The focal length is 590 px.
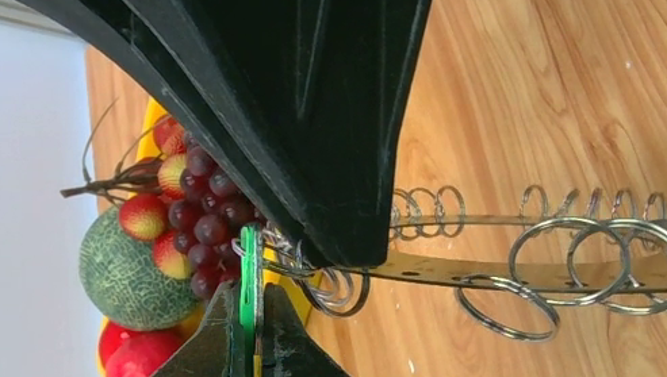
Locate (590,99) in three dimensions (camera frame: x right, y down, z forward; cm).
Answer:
(12.2, -4.2, 30.2)

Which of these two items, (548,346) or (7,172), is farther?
(7,172)

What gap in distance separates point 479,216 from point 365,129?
222mm

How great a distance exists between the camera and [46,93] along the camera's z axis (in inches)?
33.10

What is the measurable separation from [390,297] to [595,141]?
0.154 metres

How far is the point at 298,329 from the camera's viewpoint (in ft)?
0.371

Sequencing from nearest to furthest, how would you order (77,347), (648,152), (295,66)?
(295,66), (648,152), (77,347)

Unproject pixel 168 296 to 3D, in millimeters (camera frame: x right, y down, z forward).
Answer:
(-137, 89, 466)

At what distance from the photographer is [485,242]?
0.336 meters

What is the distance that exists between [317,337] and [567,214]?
0.667ft

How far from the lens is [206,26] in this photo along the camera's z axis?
0.103 meters

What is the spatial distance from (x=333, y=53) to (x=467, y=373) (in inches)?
10.27

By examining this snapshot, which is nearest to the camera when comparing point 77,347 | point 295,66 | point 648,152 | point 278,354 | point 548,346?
point 278,354

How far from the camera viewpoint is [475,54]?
355 mm

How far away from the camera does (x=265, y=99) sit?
0.113 metres

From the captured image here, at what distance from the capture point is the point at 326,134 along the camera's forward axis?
0.399ft

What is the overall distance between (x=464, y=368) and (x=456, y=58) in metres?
0.181

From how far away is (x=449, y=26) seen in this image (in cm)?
37.0

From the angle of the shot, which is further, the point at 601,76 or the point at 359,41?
the point at 601,76

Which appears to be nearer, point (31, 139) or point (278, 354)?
point (278, 354)

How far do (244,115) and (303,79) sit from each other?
15mm

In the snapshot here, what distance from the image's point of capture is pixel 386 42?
13.0 centimetres

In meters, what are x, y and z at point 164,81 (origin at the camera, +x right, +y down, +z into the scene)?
(-0.037, -0.023, 0.124)
